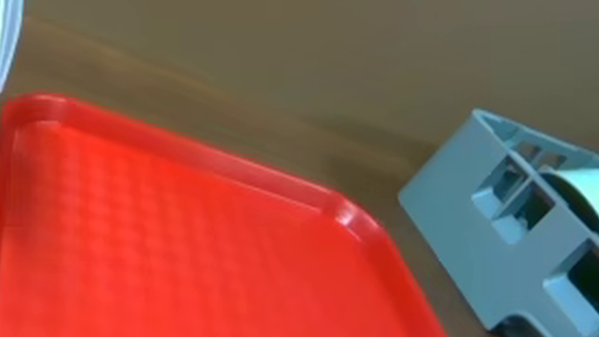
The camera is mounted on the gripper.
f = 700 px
**Question:** Using depth, how far is point (x=368, y=271) from the tray at (x=189, y=327) (centimeters)?
**Answer:** approx 18.2 centimetres

**Question:** Point (x=466, y=167) or the tray at (x=189, y=327): which one is nearer the camera?
**Answer:** It looks like the tray at (x=189, y=327) is nearer.

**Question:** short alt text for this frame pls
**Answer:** A red tray on a brown surface next to a grey-blue plastic object with square openings.

**Question:** Tell me which of point (x=232, y=122) and point (x=580, y=65) sits nearer to the lens.
**Answer:** It looks like point (x=232, y=122) is nearer.

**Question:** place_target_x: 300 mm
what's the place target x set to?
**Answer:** The place target x is set to 300 mm.

**Question:** Let me know the depth of point (x=394, y=106). [centimeters]
**Answer:** That's 72.2 centimetres.

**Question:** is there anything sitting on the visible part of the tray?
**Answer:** No, it looks empty.

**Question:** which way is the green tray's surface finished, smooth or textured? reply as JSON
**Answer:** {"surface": "textured", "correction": "the tray is red, not green"}

